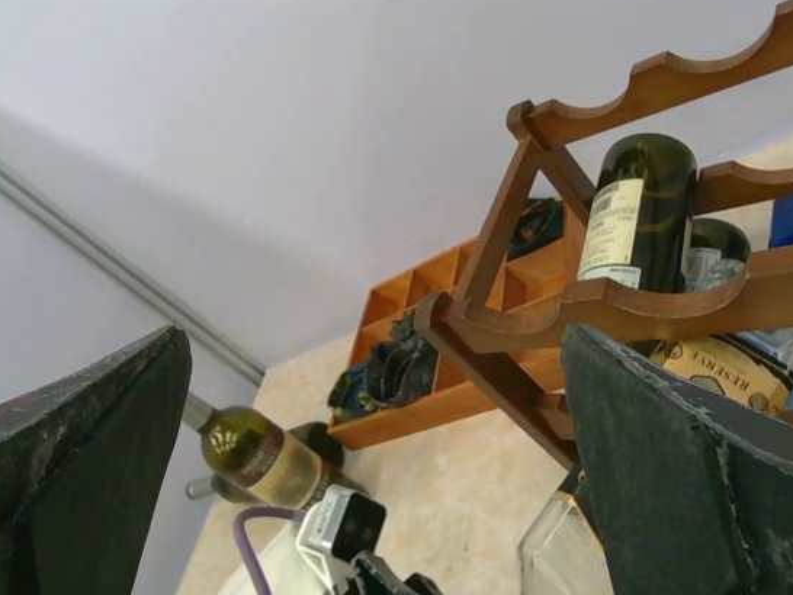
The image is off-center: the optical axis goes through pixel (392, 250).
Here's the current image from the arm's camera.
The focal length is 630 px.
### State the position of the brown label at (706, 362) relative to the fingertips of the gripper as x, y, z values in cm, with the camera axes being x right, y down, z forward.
(16.4, 3.6, 17.0)

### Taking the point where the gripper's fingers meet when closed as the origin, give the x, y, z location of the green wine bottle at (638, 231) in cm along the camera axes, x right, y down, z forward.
(17.9, -3.4, 29.7)

